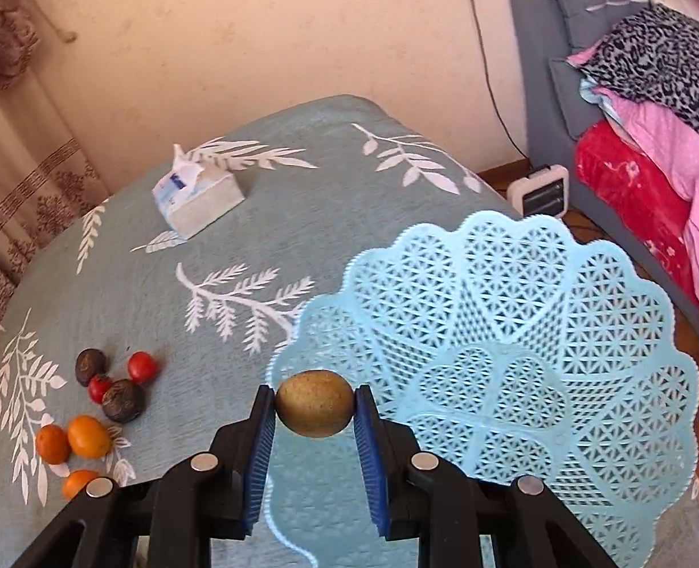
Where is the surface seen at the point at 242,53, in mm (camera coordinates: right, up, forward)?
(-312, 744, 904)

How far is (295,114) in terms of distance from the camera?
518 millimetres

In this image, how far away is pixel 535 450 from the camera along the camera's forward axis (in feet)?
0.49

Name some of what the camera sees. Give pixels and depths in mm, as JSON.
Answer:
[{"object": "brown kiwi", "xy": [313, 403], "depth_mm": 108}, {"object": "light blue lattice basket", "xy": [543, 369], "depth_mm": 177}, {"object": "small heater", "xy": [540, 195], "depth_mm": 1125}]

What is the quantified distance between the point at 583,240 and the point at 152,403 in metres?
1.42

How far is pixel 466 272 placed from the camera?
0.685 feet

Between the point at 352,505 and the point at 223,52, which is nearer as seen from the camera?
the point at 352,505

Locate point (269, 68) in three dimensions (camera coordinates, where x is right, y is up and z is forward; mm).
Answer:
(-236, 707, 963)

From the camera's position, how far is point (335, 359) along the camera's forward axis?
197 mm

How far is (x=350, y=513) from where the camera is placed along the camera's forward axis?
0.14 m

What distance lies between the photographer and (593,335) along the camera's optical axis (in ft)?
0.53

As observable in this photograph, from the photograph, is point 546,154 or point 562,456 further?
point 546,154

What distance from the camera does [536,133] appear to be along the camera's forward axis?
1.28 metres

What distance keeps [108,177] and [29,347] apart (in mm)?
903

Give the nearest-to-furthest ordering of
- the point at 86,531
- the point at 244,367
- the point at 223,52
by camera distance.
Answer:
the point at 86,531
the point at 244,367
the point at 223,52

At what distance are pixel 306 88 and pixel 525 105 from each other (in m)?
0.95

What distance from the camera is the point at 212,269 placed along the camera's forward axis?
328 millimetres

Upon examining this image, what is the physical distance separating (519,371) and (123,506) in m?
0.20
